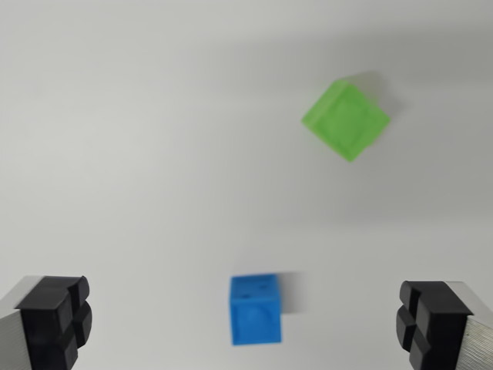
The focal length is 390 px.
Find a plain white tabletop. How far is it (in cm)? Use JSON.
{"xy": [139, 153], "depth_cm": 41.4}
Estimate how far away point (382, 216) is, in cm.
44.0
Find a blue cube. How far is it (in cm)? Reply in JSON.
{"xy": [255, 309], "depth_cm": 40.8}
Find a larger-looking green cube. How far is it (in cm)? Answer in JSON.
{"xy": [346, 120], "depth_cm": 36.2}
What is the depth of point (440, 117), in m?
0.412
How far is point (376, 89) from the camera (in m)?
0.404
